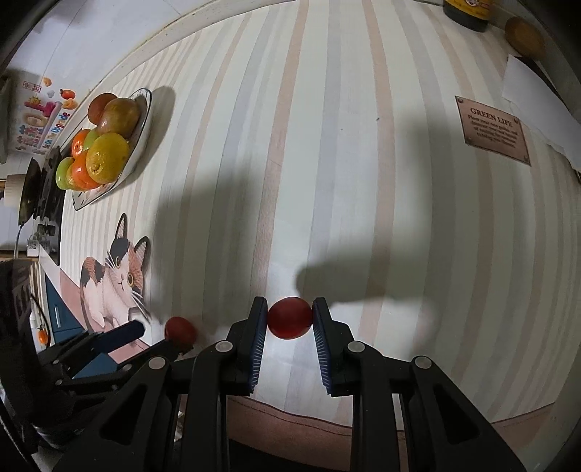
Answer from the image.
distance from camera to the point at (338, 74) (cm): 14.6
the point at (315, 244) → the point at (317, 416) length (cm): 13.7
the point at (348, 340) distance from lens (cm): 8.1
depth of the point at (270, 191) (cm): 16.1
